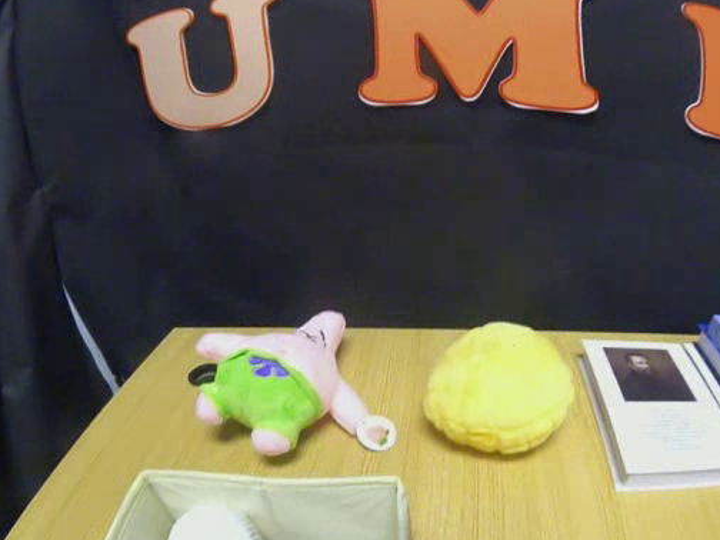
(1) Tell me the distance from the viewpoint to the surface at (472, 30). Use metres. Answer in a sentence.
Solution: Measured from the camera, the surface at (472, 30) is 0.619 m away.
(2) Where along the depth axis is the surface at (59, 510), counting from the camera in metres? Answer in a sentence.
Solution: Relative to the camera, the surface at (59, 510) sits at a depth of 0.438 m.
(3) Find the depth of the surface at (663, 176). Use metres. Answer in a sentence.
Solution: The surface at (663, 176) appears at a camera distance of 0.651 m.
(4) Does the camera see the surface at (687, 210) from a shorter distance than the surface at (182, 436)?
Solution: no
